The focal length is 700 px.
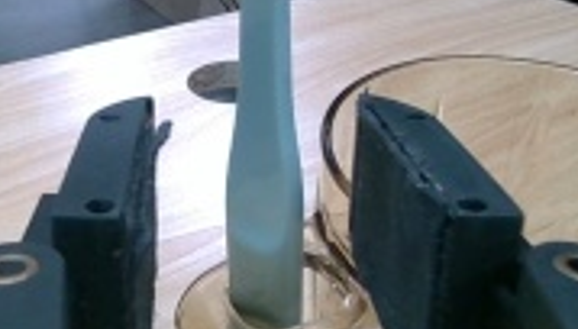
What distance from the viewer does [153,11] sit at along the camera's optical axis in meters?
2.176

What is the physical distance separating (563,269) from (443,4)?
0.429 metres

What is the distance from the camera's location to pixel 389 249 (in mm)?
91

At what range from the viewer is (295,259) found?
108 mm

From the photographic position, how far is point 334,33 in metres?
0.434

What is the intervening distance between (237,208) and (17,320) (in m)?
0.034

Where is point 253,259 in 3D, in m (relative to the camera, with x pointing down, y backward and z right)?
(0.014, -0.105, -0.006)

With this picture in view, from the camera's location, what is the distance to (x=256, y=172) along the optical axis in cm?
8.1

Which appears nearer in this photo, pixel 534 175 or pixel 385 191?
pixel 385 191

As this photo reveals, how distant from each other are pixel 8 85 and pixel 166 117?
9.6 cm

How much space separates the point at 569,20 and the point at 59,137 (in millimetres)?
325

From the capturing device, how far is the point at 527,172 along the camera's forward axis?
177mm

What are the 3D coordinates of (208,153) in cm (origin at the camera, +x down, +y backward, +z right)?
(-0.5, -31.6, -3.7)

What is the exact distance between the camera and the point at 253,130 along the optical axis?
0.260ft

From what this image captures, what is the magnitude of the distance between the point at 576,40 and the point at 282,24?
0.401 m

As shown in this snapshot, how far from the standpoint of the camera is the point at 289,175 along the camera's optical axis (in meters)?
0.082

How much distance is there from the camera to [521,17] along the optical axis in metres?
0.464

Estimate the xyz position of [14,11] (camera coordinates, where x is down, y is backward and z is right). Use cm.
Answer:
(-49.8, -215.5, -89.3)

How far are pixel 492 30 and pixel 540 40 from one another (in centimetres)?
2.8
